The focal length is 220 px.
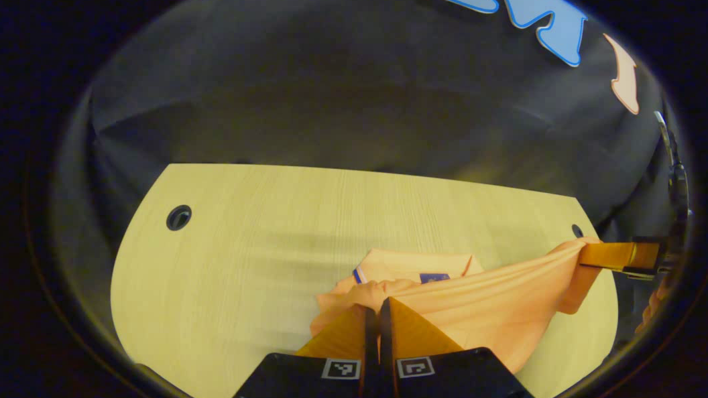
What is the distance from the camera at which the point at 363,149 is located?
371 millimetres

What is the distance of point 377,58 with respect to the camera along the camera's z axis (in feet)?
0.777

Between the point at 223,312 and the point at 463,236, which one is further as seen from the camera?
the point at 463,236

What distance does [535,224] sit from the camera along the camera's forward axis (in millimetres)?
350

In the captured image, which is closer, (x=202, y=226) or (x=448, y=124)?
(x=202, y=226)

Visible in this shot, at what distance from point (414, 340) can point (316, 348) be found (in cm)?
4.9

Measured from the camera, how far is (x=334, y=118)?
320mm

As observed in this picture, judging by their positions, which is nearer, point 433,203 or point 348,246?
point 348,246

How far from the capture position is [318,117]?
0.318m

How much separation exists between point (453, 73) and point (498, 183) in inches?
12.73

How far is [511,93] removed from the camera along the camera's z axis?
254 mm

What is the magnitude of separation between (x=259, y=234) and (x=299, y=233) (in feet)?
0.202

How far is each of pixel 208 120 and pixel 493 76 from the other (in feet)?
1.628

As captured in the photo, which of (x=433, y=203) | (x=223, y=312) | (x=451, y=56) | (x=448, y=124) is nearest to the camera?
(x=223, y=312)

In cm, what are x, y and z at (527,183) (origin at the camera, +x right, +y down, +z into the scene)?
(45.2, -4.8, 42.3)

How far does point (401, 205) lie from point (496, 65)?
12.83 inches

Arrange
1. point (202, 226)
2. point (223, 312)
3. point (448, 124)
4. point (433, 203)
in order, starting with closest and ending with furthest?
point (223, 312), point (202, 226), point (448, 124), point (433, 203)

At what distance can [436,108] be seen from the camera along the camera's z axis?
0.979ft

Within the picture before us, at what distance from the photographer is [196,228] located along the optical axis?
11.13 inches

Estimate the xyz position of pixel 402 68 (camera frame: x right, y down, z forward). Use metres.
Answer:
(0.064, -0.213, 0.248)

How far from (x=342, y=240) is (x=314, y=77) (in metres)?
0.275

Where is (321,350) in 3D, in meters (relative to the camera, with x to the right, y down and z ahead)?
(-0.018, 0.082, 0.077)

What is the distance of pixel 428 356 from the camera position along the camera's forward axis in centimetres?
6.0
